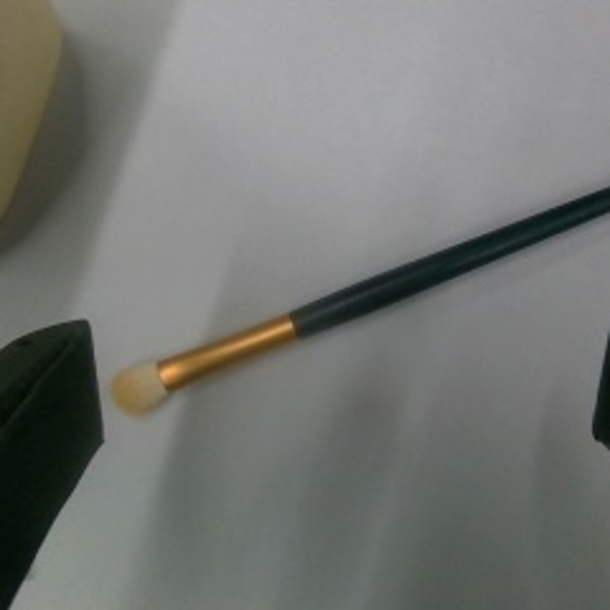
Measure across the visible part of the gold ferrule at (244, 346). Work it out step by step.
Actual size ≈ 3.5 cm
Edges: (162, 377), (293, 328)
Size in the image = √((293 − 162)² + (377 − 328)²) = 140 px
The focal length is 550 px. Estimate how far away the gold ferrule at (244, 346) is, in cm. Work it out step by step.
Depth = focal length × actual size ÷ size in the image = 550 × 3.5 ÷ 140 = 13.8 cm
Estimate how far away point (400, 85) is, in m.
0.144
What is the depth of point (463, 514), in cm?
13.6
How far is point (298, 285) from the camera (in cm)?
14.2
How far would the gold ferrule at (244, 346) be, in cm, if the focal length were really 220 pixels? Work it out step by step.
Depth = focal length × actual size ÷ size in the image = 220 × 3.5 ÷ 140 = 5.5 cm
